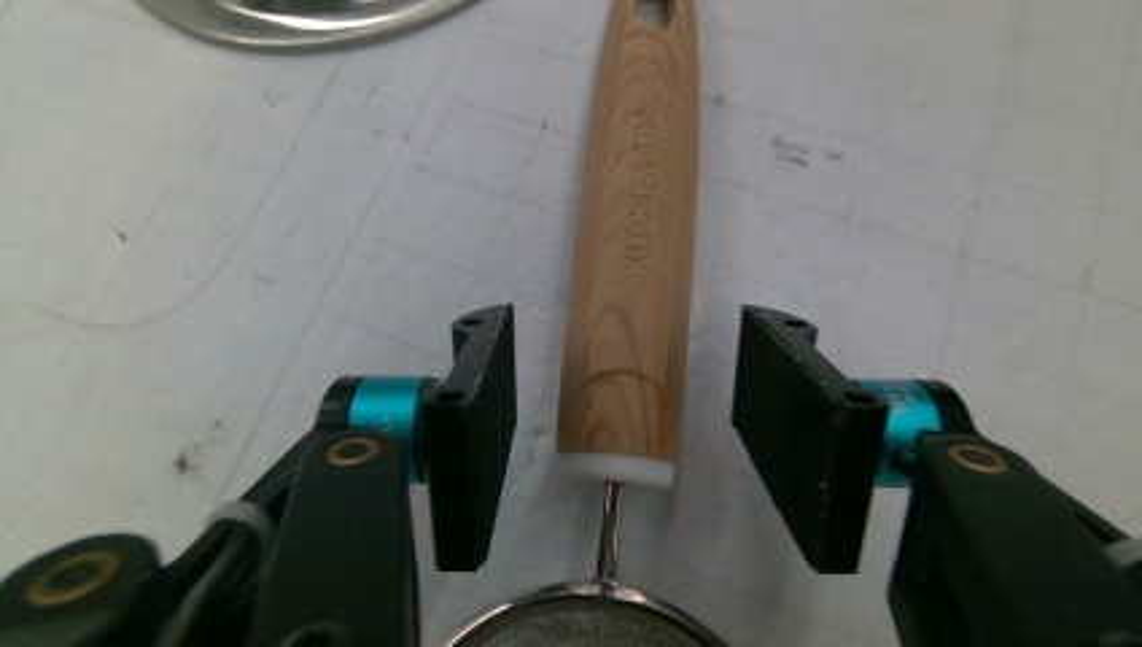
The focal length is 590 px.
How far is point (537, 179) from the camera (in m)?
0.134
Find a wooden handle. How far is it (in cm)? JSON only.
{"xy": [628, 316], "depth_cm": 10.3}
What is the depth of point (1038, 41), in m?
0.137
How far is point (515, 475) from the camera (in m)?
0.115
